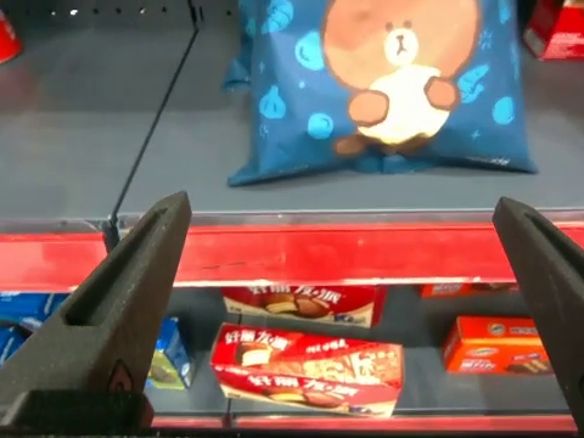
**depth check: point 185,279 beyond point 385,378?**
No

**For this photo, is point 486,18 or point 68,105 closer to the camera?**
Point 486,18

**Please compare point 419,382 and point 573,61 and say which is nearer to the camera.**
Point 573,61

